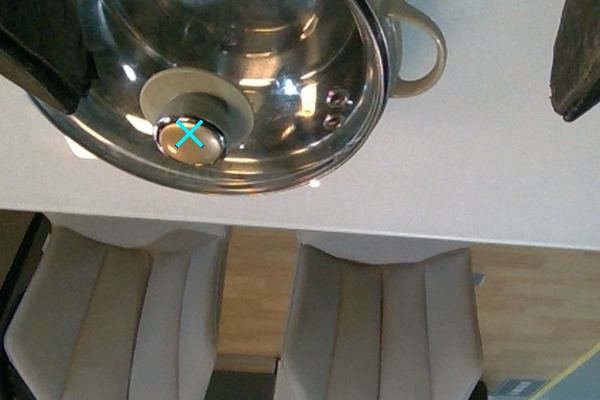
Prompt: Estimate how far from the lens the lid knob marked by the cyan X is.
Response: about 12.8 in

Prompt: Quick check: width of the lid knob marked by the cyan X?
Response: about 2.3 in

